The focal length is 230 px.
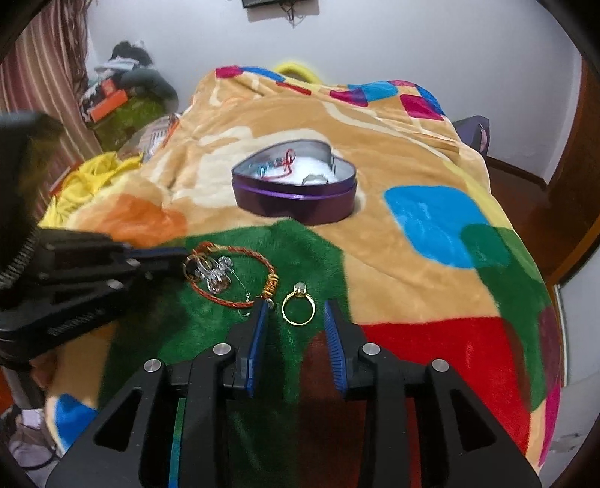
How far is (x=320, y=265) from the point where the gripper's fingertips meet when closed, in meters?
0.03

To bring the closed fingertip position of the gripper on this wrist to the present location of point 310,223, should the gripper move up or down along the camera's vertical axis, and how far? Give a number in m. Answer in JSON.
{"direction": "up", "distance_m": 0.055}

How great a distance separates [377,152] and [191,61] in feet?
5.40

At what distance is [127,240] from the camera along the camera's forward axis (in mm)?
156

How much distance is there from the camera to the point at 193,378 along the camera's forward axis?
60 mm

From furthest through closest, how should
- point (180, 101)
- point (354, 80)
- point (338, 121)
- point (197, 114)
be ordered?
point (180, 101) > point (354, 80) > point (197, 114) > point (338, 121)

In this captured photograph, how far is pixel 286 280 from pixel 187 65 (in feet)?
5.81

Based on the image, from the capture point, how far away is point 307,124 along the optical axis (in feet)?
0.91

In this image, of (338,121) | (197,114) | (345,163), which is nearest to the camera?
(345,163)

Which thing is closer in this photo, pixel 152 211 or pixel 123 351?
pixel 123 351

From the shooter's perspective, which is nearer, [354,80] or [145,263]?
[145,263]

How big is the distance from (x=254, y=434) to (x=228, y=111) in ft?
1.37

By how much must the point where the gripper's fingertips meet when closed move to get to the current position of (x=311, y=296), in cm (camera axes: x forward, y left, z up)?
(0.5, -1.1, 0.8)

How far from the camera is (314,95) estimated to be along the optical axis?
1.863 feet

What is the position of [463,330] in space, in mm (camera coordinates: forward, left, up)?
(99, -98, -47)

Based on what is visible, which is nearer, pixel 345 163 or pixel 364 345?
pixel 364 345

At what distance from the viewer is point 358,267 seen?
135 mm

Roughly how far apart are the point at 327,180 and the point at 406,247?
0.08 m

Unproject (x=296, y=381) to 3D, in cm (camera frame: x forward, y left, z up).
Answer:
(10.2, -0.2, -6.6)

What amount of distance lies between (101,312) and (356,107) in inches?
26.73

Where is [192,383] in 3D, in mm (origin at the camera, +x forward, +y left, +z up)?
(58, 31, -42)

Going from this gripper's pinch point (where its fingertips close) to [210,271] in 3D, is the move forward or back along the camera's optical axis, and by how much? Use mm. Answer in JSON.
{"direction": "forward", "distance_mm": 24}

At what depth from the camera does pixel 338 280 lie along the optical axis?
0.14 meters

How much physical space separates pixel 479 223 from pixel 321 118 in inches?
9.35

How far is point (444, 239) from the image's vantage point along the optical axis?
0.15 metres

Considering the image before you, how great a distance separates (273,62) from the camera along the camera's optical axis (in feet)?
3.51

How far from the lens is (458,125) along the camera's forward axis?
36.96 inches
